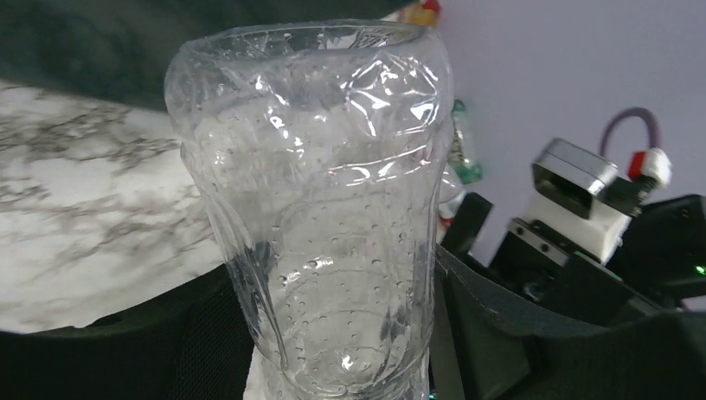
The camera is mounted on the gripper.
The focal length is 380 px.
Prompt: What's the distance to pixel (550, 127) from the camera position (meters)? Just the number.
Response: 0.708

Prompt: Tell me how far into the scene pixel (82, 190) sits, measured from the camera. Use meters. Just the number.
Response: 0.328

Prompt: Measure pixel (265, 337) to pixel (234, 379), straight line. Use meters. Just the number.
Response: 0.014

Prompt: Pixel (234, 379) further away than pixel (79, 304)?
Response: no

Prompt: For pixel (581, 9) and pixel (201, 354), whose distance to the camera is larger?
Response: pixel (581, 9)

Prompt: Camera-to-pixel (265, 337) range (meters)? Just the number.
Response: 0.109

